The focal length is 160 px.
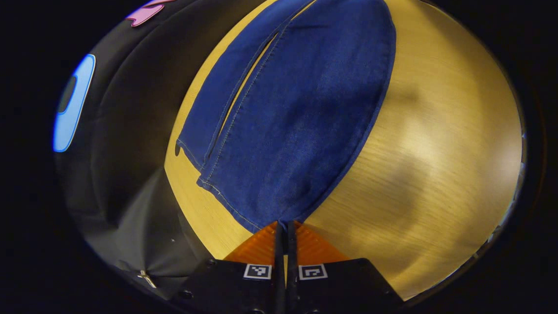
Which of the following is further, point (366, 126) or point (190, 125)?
point (190, 125)

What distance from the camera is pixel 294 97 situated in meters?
0.151

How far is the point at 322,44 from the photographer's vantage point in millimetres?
136

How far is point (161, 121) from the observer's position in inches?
16.15

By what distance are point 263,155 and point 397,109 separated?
140 mm

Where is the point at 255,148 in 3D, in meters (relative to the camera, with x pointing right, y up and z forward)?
(-0.027, 0.011, 0.178)

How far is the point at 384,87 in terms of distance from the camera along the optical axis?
99 mm

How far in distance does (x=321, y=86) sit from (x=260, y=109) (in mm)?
81

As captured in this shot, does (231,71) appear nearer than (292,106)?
No

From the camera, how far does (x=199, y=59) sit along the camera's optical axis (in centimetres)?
38.2

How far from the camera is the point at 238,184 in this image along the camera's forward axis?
0.189m

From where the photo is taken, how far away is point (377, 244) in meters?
0.087

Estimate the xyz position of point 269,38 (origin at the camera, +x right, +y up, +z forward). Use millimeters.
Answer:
(-21, 244, 209)

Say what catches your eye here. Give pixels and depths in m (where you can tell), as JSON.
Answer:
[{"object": "wooden tabletop", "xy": [431, 135]}, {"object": "jeans", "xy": [293, 106], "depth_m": 0.151}, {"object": "black cloth wall", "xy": [126, 121]}]

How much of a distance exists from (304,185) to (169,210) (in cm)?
59.7

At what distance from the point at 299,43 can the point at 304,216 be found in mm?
236

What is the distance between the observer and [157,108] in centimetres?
36.5

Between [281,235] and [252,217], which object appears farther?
[252,217]
